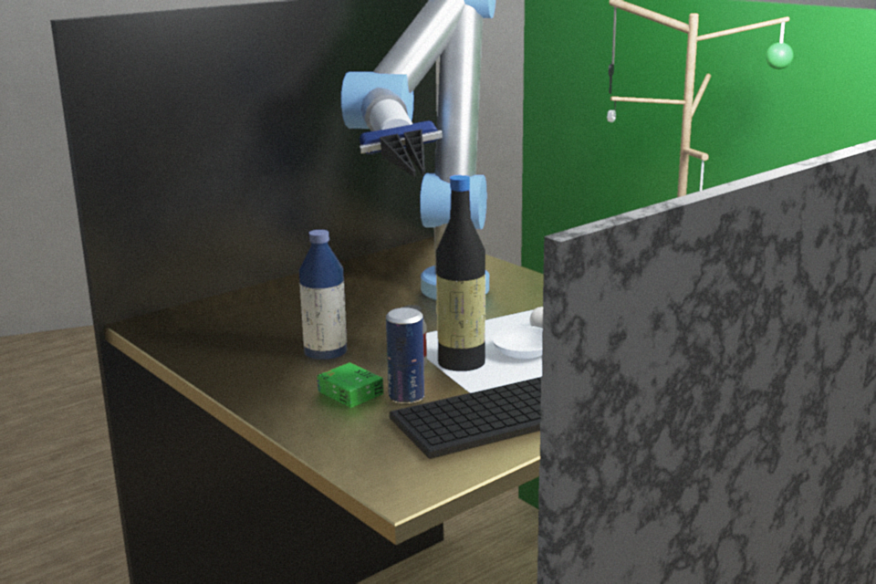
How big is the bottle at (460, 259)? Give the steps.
Real size ≈ 30.7 cm
Opposite edges: (460, 175), (460, 371)
Size in pixels = 371 - 175 = 196 px
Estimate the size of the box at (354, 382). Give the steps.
Real size ≈ 8.1 cm
Opposite edges: (325, 394), (376, 375)
Size in pixels = √((376 - 325)² + (394 - 375)²) = 54 px
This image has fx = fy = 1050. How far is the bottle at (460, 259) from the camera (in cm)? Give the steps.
Distance from the camera = focal length · real size / size in pixels = 1050 · 30.7 / 196 = 164.5 cm
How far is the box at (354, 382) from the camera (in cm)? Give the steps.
Distance from the camera = focal length · real size / size in pixels = 1050 · 8.1 / 54 = 157.5 cm
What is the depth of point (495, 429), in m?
1.432
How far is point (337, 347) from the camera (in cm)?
169.8
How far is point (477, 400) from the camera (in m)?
1.512
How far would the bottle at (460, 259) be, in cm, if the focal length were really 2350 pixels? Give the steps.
Distance from the camera = focal length · real size / size in pixels = 2350 · 30.7 / 196 = 368.1 cm
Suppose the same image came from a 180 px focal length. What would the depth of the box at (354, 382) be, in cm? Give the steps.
Distance from the camera = focal length · real size / size in pixels = 180 · 8.1 / 54 = 27.0 cm
